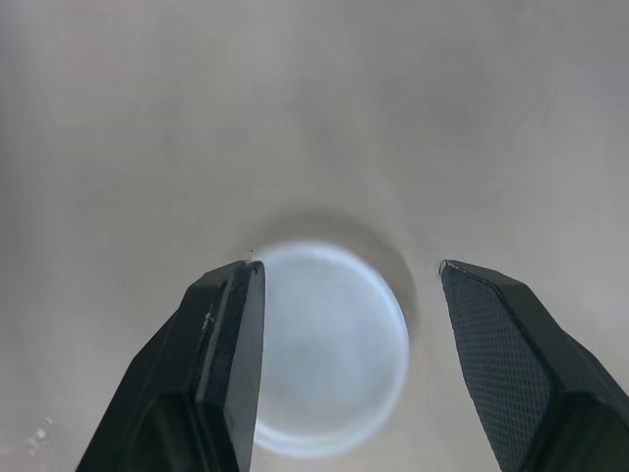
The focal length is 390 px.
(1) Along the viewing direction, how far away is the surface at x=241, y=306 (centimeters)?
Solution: 7.4
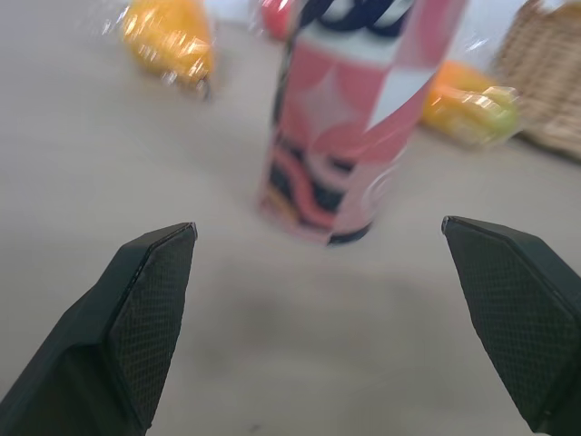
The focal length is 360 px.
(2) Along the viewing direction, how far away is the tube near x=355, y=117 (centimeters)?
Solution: 14.4
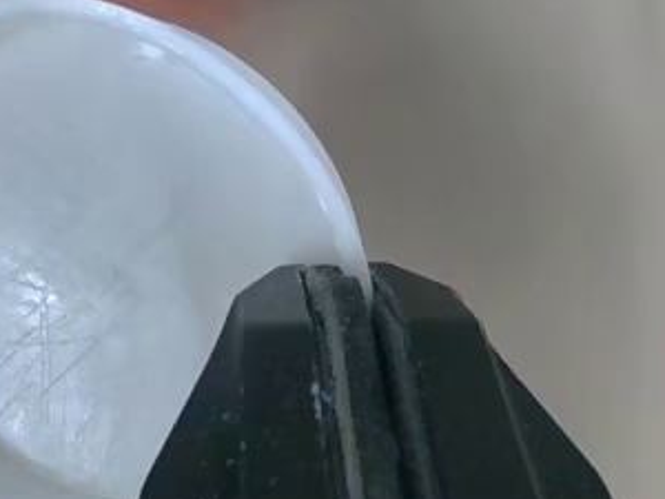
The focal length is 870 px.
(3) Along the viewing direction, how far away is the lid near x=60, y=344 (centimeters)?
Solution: 11.1
